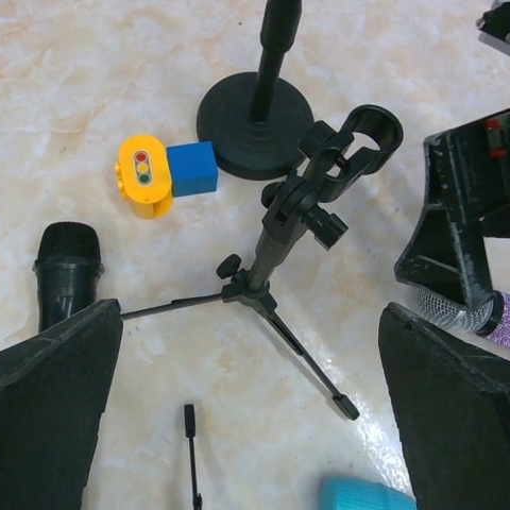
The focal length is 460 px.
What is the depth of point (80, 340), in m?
0.115
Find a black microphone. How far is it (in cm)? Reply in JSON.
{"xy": [67, 265], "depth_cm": 32.4}
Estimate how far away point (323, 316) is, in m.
0.383
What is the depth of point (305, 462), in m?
0.344
